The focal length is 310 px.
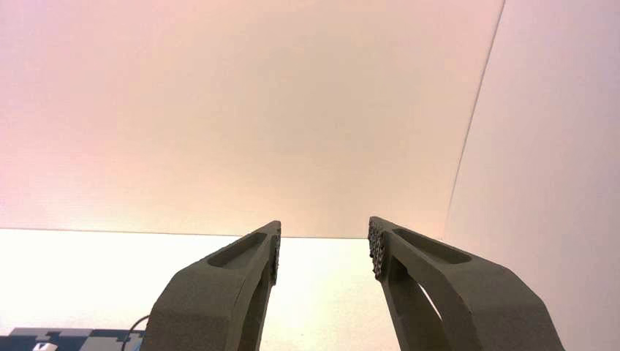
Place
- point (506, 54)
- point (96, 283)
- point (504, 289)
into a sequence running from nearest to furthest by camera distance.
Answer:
1. point (504, 289)
2. point (506, 54)
3. point (96, 283)

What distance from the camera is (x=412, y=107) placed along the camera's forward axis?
21.00 inches

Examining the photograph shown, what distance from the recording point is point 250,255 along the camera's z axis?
97 mm

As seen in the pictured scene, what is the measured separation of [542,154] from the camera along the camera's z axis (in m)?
0.42

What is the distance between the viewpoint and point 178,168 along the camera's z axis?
0.60 meters

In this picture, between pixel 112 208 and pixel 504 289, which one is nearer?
pixel 504 289

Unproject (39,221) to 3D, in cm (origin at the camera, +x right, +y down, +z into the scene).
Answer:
(-57.8, 9.6, 67.1)

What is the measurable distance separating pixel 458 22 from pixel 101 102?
615 millimetres

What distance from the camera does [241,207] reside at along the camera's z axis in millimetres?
632

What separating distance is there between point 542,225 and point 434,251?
433 millimetres

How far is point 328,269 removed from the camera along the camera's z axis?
1.892ft

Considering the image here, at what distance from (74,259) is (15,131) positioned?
268 mm

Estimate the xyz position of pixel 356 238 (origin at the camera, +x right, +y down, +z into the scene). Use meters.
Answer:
(0.107, 0.127, 0.651)

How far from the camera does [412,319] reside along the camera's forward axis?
10.6cm

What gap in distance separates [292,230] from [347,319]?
0.22 m

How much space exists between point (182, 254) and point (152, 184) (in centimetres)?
15.1

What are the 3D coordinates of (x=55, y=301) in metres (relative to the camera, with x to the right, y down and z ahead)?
(-0.419, 0.209, 0.516)

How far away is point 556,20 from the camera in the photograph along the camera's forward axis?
0.41 m

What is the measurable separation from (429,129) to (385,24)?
0.19 metres

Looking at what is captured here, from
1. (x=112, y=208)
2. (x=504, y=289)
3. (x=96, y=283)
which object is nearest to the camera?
(x=504, y=289)

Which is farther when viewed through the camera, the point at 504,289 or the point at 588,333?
the point at 588,333

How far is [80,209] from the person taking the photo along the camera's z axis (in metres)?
0.65

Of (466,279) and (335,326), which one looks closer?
(466,279)
